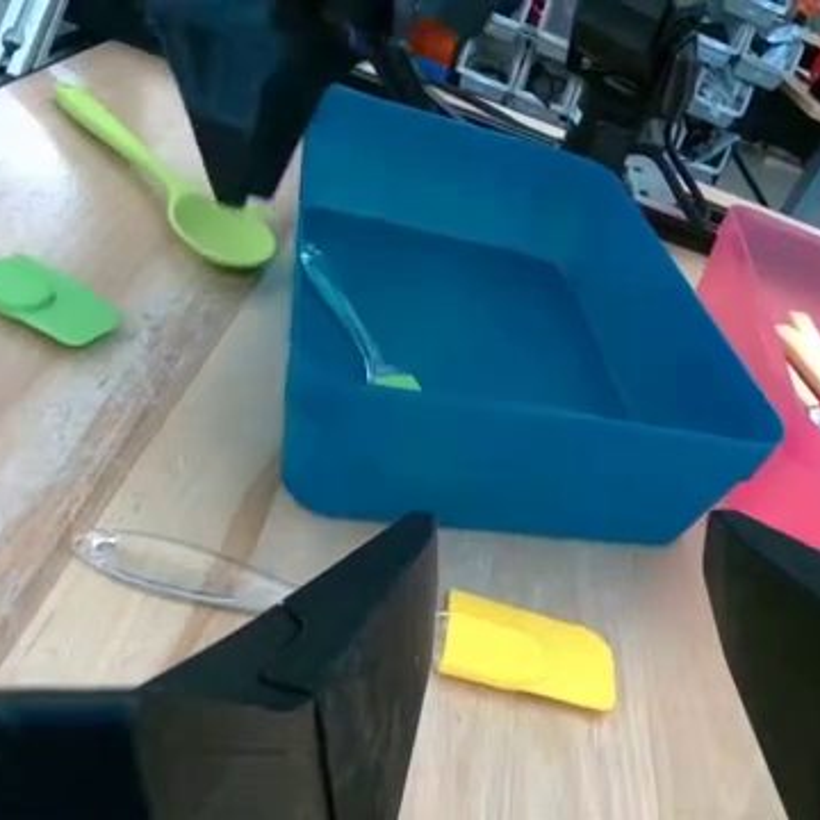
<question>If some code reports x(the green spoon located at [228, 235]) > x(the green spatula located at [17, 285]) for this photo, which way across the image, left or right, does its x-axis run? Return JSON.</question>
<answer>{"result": "right"}</answer>
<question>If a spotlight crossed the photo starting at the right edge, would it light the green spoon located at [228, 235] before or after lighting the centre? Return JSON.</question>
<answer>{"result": "after"}</answer>
